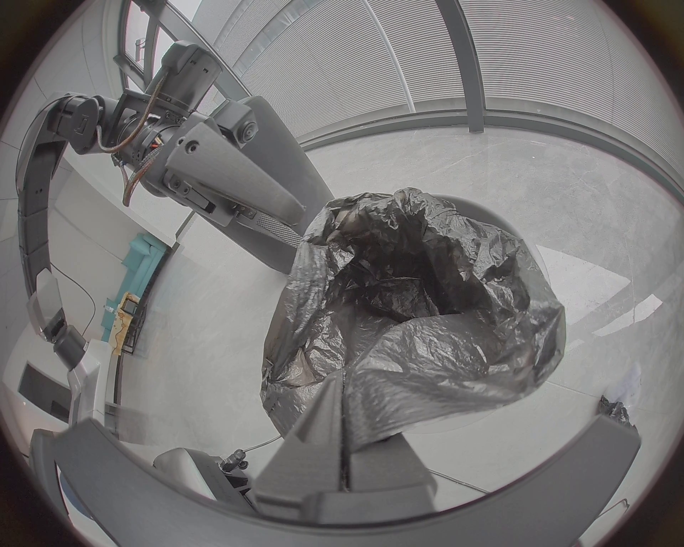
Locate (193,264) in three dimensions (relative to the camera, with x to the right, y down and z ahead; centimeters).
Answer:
(-121.6, -7.0, 125.2)

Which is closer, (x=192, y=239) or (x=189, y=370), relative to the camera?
(x=189, y=370)

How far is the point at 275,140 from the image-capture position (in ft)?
1.062

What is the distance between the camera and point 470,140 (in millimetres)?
532

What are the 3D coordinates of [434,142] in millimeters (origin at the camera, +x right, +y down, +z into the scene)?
(392, -553, 623)

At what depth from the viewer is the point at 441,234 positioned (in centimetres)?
11.1

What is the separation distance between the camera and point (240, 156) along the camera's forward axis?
2.68 inches

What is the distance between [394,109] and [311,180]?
32.40 inches

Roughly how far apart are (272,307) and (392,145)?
0.880 meters

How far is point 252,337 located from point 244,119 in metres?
0.594

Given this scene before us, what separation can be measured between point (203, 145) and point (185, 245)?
2.480 metres

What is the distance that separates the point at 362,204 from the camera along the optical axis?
160mm

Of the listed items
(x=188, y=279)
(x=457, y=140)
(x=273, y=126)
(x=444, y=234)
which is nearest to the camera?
(x=444, y=234)

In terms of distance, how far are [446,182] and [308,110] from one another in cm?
112.8

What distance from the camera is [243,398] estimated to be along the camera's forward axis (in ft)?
1.451

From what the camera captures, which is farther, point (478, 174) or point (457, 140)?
point (457, 140)

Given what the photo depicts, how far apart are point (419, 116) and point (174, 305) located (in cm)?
202.8

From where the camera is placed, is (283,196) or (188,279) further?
(188,279)

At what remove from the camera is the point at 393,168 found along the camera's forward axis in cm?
64.9

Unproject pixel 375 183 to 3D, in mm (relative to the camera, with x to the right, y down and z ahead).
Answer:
(129, -338, 647)

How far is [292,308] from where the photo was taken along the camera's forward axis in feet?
0.450

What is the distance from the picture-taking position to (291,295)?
0.460 feet

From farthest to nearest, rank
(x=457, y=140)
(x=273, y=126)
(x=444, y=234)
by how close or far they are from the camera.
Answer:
1. (x=457, y=140)
2. (x=273, y=126)
3. (x=444, y=234)
